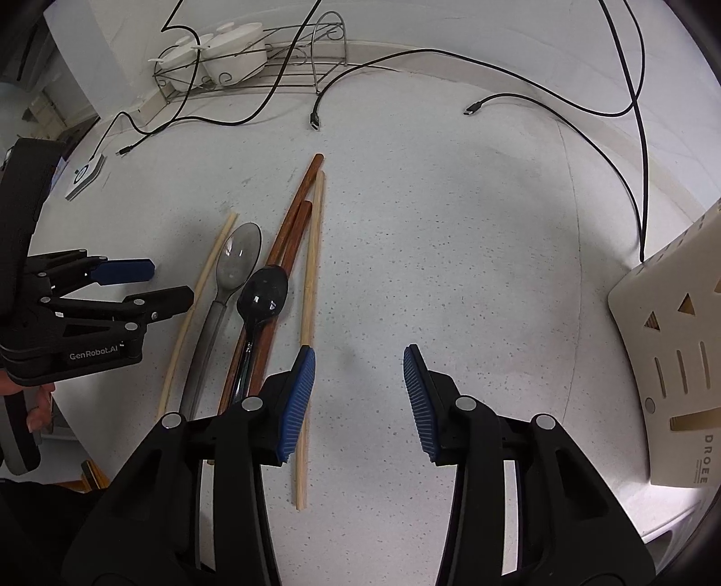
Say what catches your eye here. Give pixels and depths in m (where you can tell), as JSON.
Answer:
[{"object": "clear grey spoon", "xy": [236, 262]}, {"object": "black spoon", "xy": [263, 292], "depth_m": 0.165}, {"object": "beige slotted utensil holder", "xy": [671, 338]}]

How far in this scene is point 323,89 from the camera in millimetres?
265

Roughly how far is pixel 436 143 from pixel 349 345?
19.2cm

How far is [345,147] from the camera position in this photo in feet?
0.742

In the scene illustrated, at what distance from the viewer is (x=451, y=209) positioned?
196 mm

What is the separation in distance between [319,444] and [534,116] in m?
0.398

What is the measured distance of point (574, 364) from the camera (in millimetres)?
147

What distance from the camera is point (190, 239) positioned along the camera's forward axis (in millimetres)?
205

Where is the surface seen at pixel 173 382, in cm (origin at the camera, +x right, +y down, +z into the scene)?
(-13.6, 7.0, 16.1)

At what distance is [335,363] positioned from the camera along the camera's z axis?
0.530ft

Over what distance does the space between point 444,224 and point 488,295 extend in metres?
0.060

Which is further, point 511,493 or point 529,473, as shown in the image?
point 511,493

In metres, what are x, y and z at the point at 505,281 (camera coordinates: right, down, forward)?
(0.101, -0.004, 0.173)

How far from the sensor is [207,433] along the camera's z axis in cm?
6.5

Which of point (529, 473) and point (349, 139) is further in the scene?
point (349, 139)

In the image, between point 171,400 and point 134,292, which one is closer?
point 171,400

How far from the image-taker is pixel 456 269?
17.8 cm

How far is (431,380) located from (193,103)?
0.468 meters
